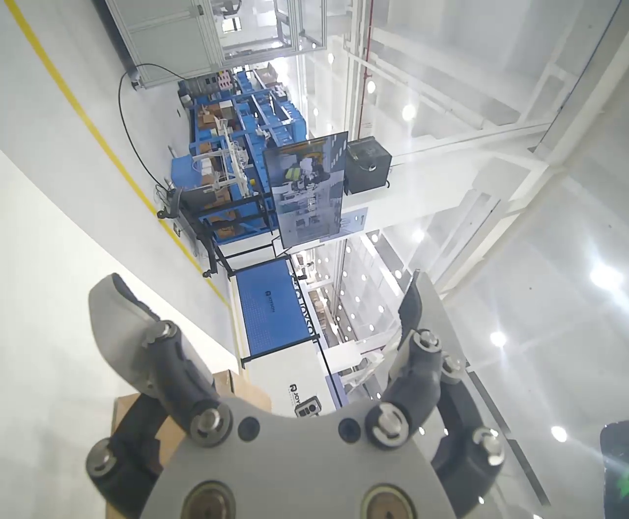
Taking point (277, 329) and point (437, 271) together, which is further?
point (437, 271)

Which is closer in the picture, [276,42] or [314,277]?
[276,42]

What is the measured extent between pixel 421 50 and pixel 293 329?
4.927 metres

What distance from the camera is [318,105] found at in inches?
207.72

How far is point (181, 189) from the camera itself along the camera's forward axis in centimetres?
224.7

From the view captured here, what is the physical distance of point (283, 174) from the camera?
2373 millimetres

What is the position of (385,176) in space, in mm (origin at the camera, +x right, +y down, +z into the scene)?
(1286, -1338, 3558)

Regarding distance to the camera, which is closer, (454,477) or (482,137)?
(454,477)

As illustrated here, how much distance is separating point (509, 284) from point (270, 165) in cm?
491.7

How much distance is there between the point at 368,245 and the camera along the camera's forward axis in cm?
589.2

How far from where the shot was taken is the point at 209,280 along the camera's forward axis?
295.8 cm

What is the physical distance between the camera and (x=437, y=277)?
5.116 meters

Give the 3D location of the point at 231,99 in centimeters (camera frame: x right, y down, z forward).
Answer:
(-133.0, -316.8, 441.8)

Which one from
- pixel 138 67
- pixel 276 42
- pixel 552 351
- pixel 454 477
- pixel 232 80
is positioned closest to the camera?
pixel 454 477

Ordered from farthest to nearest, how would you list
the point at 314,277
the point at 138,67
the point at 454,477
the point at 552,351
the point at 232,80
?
the point at 314,277 → the point at 232,80 → the point at 552,351 → the point at 138,67 → the point at 454,477

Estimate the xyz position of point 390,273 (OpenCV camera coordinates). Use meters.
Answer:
(2.206, 0.223, 5.775)

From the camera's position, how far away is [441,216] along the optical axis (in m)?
4.666

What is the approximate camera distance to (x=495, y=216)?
13.151 feet

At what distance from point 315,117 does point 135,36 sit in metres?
4.182

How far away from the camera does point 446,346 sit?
0.283 feet

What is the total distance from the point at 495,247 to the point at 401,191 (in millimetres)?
2586

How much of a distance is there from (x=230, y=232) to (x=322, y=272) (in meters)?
3.560

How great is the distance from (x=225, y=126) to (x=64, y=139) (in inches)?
120.59
